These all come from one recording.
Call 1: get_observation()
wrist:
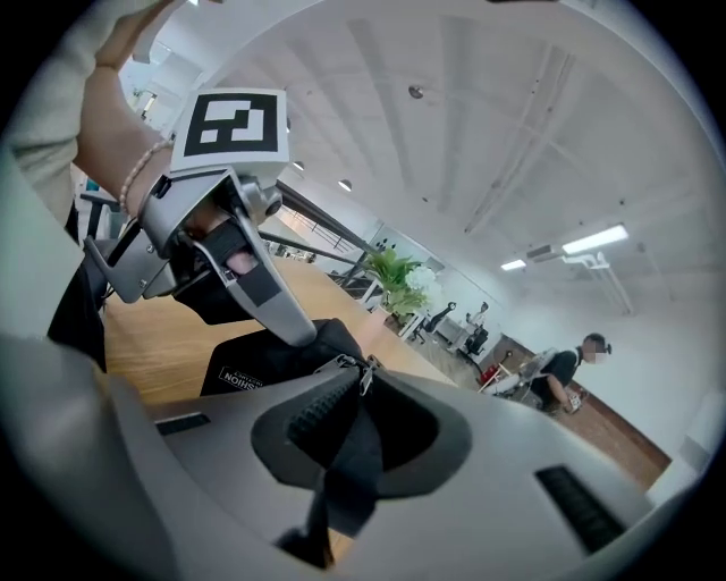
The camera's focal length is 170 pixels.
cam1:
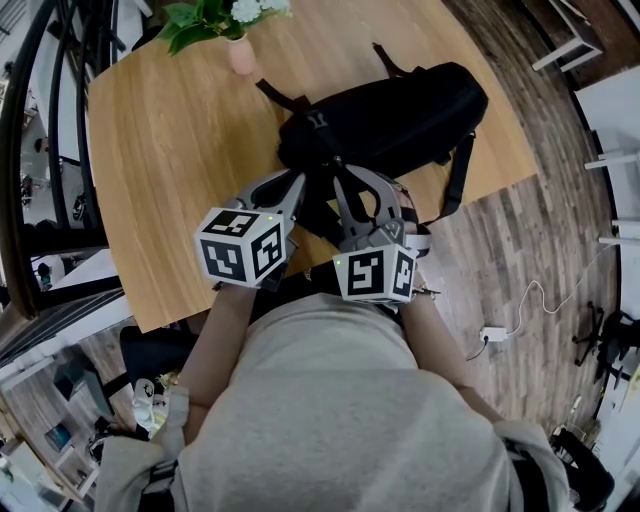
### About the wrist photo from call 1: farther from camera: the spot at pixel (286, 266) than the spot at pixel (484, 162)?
No.

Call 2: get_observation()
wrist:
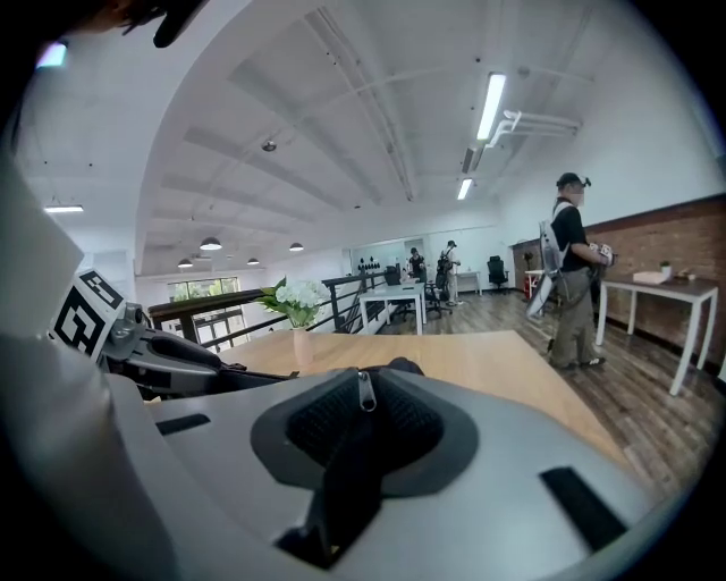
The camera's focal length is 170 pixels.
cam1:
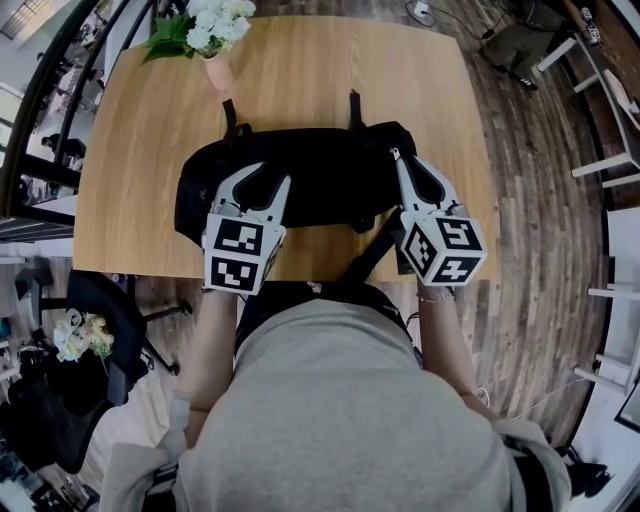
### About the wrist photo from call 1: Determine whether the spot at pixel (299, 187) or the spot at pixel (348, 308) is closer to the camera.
The spot at pixel (348, 308).

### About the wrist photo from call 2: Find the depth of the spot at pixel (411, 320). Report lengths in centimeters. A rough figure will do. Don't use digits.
Three hundred twenty-two centimetres.

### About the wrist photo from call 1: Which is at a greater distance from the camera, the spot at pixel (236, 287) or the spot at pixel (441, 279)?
The spot at pixel (441, 279).

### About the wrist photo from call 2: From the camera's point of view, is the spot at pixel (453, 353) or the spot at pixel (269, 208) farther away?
The spot at pixel (269, 208).

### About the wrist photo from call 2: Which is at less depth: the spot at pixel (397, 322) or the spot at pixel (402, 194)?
The spot at pixel (397, 322).

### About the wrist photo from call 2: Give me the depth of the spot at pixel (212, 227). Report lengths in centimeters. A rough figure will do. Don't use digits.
Four hundred thirty-one centimetres.

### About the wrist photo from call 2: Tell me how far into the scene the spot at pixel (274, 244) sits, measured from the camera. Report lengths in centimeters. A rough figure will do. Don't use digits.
Six hundred seventy-three centimetres.

